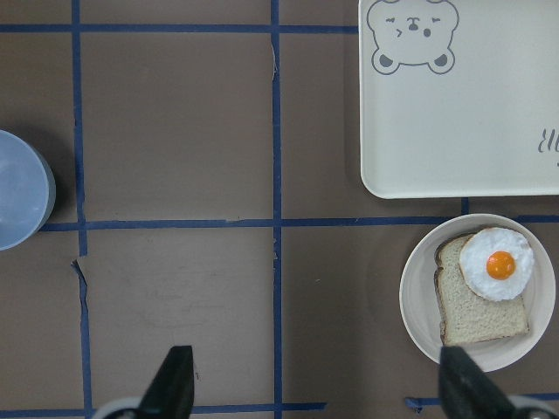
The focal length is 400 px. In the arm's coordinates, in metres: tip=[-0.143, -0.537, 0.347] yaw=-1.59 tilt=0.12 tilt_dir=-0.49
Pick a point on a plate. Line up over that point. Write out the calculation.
Plate: pixel (495, 353)
Where the gripper would land: (279, 254)
Error right in the picture ~ 0.269 m
Error up in the picture ~ -0.131 m
Picture right, in the arm's axes = (cos(yaw), sin(yaw)) = (cos(-1.59), sin(-1.59)) = (-0.019, -1.000)
Picture up, in the arm's axes = (-sin(yaw), cos(yaw)) = (1.000, -0.019)
Move = error right * picture right + error up * picture up = 0.269 * (-0.019, -1.000) + (-0.131) * (1.000, -0.019) = (-0.136, -0.267) m
Goal = tip + move = (-0.143, -0.537) + (-0.136, -0.267) = (-0.279, -0.804) m
Length of the move = sqrt((-0.136)**2 + (-0.267)**2) = 0.300 m
Lined up before moving (within 0.02 m)? 0.300 >= 0.02, so no
